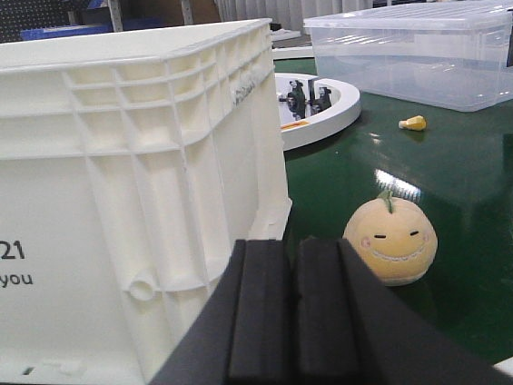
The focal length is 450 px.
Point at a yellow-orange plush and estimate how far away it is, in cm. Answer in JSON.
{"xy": [389, 242], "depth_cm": 34.3}
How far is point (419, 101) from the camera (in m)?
0.947
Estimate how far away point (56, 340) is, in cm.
30.4
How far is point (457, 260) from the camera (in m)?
0.399
